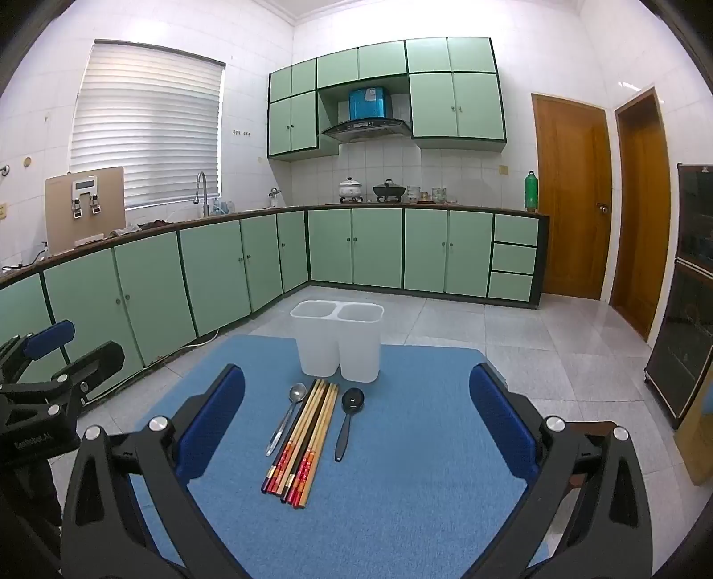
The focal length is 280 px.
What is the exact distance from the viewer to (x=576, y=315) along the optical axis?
1721 millimetres

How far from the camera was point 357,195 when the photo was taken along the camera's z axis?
2.437 metres

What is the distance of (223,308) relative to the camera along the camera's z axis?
164.6cm

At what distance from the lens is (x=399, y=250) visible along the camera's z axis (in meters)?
2.216

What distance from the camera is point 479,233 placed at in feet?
6.243

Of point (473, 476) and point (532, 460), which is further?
point (473, 476)

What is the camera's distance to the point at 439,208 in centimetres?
197.1

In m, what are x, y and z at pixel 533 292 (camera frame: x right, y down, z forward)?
(1.397, 0.012, 1.850)

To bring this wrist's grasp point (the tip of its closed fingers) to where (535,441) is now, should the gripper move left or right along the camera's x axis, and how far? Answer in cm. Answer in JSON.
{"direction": "right", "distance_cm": 5.3}

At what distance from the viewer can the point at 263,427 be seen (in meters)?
0.349

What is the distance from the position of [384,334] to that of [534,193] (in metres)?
1.611

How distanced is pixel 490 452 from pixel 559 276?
2604mm

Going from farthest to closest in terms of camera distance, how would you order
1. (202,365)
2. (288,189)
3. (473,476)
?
(288,189) > (202,365) > (473,476)

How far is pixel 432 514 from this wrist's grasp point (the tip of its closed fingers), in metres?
0.237

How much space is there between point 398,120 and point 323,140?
2.593 feet

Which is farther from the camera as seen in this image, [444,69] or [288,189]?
[288,189]

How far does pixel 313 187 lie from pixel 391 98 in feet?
4.296

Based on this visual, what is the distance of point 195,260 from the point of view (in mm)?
1417

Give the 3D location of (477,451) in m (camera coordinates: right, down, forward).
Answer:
(0.160, 0.213, 0.293)

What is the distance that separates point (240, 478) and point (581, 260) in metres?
2.950

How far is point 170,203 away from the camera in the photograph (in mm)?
1628

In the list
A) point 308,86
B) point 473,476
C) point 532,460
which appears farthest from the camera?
point 308,86

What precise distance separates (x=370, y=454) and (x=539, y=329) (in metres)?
1.784

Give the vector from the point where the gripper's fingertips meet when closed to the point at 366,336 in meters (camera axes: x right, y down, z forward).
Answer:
(0.013, 0.032, 0.289)

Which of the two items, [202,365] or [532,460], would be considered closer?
[532,460]

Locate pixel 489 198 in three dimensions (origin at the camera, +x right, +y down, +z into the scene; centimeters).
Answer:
(121.9, -86.1, 221.8)

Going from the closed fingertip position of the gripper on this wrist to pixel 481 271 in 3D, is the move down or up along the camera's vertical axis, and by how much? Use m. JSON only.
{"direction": "up", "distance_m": 0.189}
